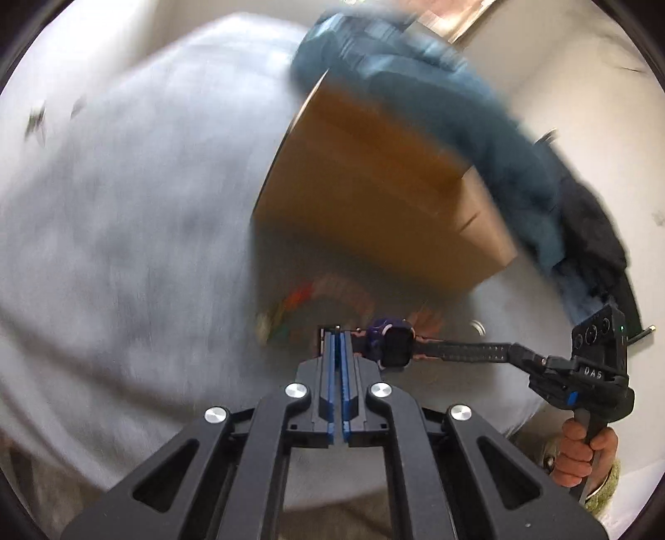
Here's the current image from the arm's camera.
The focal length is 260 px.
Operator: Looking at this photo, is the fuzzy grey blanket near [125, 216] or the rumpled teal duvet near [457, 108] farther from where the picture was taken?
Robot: rumpled teal duvet
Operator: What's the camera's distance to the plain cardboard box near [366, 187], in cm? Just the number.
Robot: 19.9
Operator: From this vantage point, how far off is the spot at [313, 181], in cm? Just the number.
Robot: 20.0
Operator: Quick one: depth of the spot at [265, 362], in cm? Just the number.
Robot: 18.6
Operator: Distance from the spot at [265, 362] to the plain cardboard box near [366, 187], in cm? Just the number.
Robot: 16.0
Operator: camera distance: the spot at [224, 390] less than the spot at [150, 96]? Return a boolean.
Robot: true
